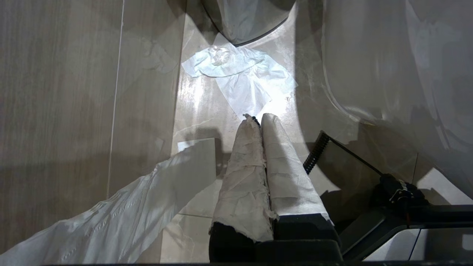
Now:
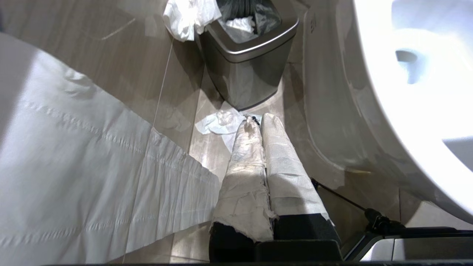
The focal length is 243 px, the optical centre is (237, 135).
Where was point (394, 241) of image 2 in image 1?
[419, 230]
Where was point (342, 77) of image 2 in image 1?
[401, 15]
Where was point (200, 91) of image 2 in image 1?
[186, 16]
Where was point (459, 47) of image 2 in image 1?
out of view
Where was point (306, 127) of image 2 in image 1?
[321, 68]
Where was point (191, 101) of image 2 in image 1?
[174, 31]
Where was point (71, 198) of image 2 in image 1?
out of view
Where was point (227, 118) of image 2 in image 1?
[222, 57]
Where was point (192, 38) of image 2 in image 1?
out of view
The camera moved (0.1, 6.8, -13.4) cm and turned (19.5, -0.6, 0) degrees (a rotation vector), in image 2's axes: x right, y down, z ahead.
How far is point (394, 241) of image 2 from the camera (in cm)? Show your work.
In image 1: (419, 230)
Lens distortion: small
With the camera's turn undone = (419, 230) rotated by (-19.5, 0.6, 0) degrees = (466, 347)
Shift in y = 347 - 241 = 106 px
Pixels from centre = 347 - 135 = 212 px
Depth = (focal length * move down - pixels from centre * move ahead) / shift = (243 * 6.8 - 212 * (-13.4)) / 106 = (1652.4 - (-2840.8)) / 106 = 4493.2 / 106 = 42.4 cm
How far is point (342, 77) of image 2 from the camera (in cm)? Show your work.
In image 1: (401, 15)
Lens distortion: small
With the camera's turn undone = (401, 15) rotated by (-19.5, 0.6, 0) degrees = (388, 106)
Shift in x = 388 - 342 = 46 px
Pixels from centre = 388 - 237 = 151 px
Depth = (focal length * move right - pixels from centre * move ahead) / shift = (243 * 0.1 - 151 * (-13.4)) / 46 = (24.3 - (-2023.4)) / 46 = 2047.7 / 46 = 44.5 cm
